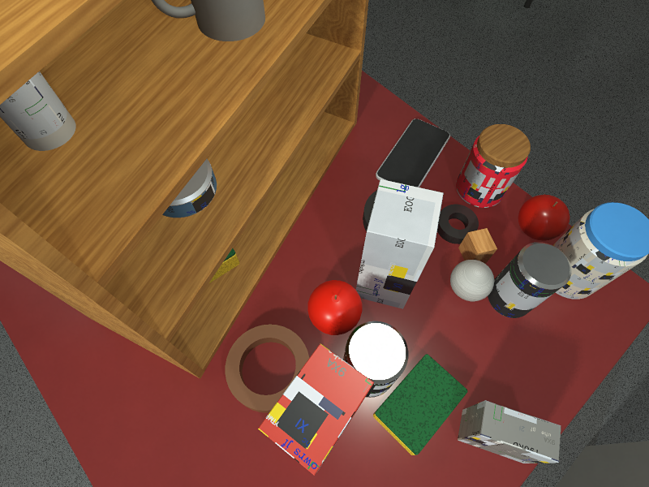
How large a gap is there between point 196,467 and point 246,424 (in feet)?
0.251

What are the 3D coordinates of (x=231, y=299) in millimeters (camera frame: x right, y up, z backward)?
(-137, -83, -627)

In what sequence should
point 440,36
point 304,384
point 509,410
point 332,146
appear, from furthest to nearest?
point 440,36, point 332,146, point 509,410, point 304,384

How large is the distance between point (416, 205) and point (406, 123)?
0.378 metres

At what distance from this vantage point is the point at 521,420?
477 mm

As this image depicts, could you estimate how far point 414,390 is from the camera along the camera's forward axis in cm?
55.0

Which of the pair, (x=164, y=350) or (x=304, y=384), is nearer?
(x=304, y=384)

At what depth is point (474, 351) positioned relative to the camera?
1.982 ft

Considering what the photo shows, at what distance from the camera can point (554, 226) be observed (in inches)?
25.08

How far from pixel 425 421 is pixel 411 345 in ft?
0.355

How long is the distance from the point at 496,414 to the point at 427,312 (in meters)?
0.180

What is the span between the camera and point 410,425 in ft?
1.739

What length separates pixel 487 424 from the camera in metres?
0.475

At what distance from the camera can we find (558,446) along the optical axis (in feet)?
1.526

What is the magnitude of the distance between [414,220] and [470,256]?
0.722ft

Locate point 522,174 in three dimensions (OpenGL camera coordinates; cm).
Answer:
(71.9, 25.2, -154.4)

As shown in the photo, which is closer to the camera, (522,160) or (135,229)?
(135,229)

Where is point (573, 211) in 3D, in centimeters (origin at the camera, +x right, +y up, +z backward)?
(86.2, 11.1, -147.0)

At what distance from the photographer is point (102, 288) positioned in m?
0.316

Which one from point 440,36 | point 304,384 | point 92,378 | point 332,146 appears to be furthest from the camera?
point 440,36

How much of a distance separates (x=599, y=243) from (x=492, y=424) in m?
0.260

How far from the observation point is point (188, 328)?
60.7cm
